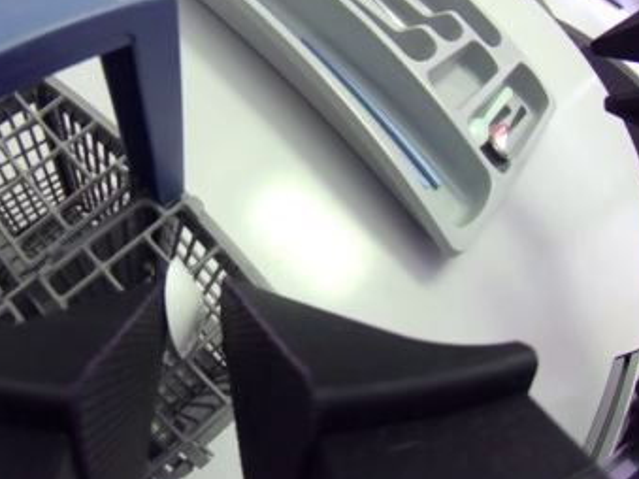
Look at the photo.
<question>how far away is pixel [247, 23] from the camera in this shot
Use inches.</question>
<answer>The camera is 12 inches from pixel [247, 23].</answer>
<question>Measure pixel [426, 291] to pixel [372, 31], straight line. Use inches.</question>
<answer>About 8 inches apart.</answer>
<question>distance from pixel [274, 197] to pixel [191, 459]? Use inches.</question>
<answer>About 8 inches, straight-line.</answer>
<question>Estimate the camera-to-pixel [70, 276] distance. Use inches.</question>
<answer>Somewhere near 5 inches.</answer>
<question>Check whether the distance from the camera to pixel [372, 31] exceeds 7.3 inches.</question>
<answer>Yes.</answer>
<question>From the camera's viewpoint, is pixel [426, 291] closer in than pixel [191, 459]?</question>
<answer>No.</answer>
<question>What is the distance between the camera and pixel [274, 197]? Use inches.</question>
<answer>Maybe 11 inches.</answer>
